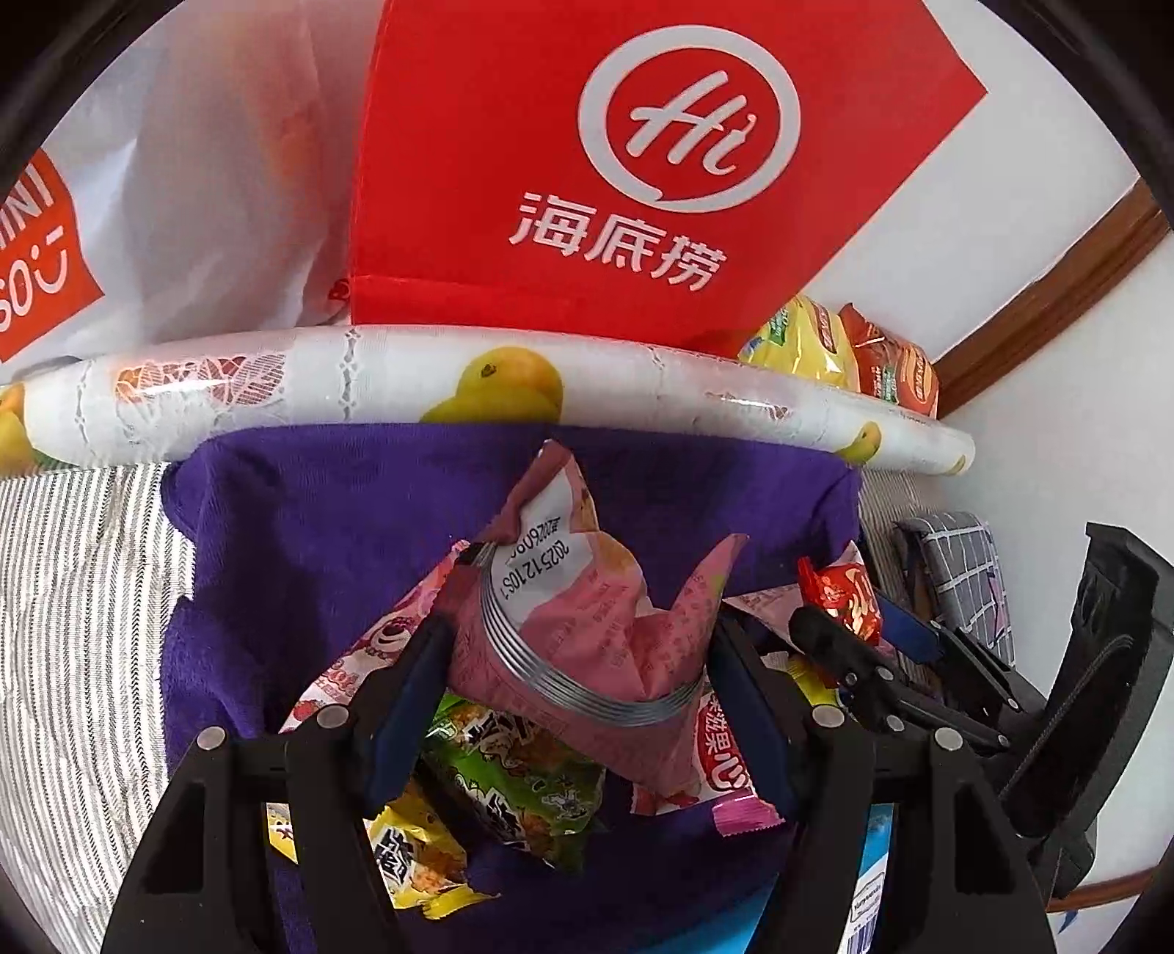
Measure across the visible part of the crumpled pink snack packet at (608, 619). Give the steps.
Real size ~ 5.5 cm
Opposite edges: (482, 556), (703, 666)
Size in pixels = sqrt((703 - 482)**2 + (666 - 556)**2) = 247 px
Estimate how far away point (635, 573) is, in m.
0.102
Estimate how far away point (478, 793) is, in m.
0.113
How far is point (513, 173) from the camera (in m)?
0.129
